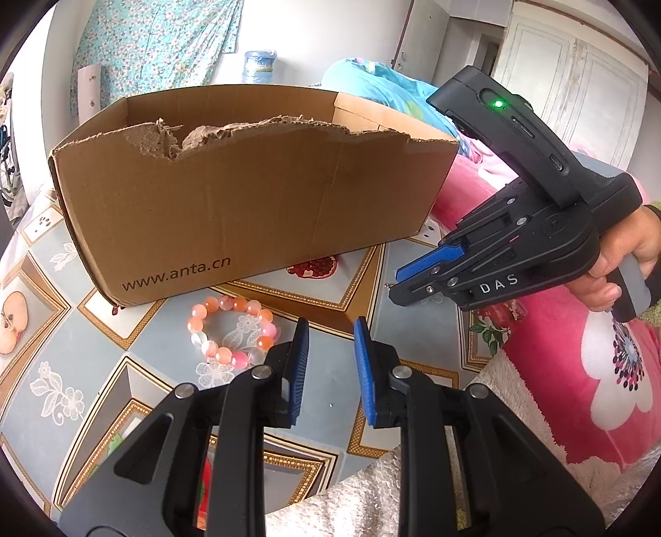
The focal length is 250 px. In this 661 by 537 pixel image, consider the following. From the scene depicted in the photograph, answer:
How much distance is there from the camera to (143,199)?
3.78 inches

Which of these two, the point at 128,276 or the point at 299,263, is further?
the point at 299,263

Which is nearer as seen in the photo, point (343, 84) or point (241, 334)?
point (241, 334)

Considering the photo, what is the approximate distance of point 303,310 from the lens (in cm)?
16.9

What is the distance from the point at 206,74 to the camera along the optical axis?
1369 millimetres

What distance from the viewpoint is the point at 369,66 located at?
55.6 cm

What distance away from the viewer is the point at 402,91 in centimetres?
47.0

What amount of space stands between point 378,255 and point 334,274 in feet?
0.179

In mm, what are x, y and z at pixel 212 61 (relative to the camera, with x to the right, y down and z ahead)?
(-921, -1555, 1319)

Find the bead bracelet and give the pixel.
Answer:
(233, 331)

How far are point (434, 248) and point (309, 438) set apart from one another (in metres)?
0.226

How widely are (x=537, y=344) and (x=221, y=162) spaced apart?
1.005 feet

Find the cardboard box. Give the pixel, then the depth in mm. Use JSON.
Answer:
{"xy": [247, 198], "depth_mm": 132}

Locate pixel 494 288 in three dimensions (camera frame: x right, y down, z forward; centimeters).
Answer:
(8.6, 1.4, 11.5)

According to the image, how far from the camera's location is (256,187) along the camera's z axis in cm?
13.0

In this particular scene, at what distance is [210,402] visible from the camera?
65 mm

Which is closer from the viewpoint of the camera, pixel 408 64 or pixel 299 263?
pixel 299 263

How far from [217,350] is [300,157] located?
4.61 inches

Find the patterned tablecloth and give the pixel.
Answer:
(83, 372)

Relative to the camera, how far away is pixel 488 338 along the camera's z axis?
0.181m
